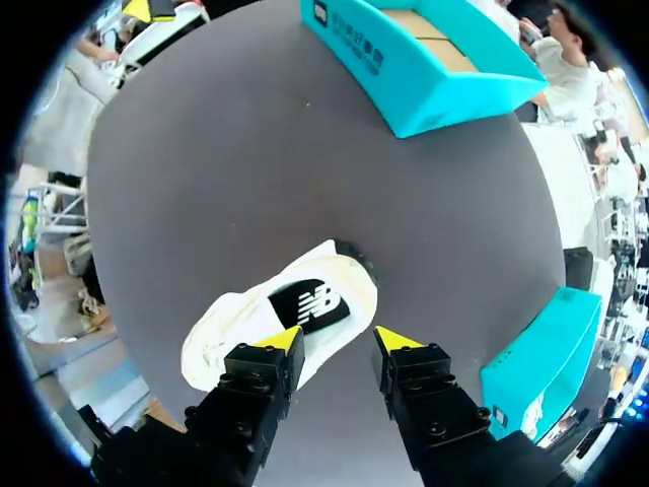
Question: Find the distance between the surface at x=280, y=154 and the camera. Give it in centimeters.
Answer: Maybe 25.0 centimeters.

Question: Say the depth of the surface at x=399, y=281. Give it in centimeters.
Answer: Depth: 26.4 centimeters.

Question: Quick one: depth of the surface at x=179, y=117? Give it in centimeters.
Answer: 23.6 centimeters from the camera.

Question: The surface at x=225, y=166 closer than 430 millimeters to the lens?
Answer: yes

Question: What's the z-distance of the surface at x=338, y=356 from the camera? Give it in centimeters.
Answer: Approximately 26.3 centimeters.

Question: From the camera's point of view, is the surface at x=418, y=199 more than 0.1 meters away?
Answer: yes

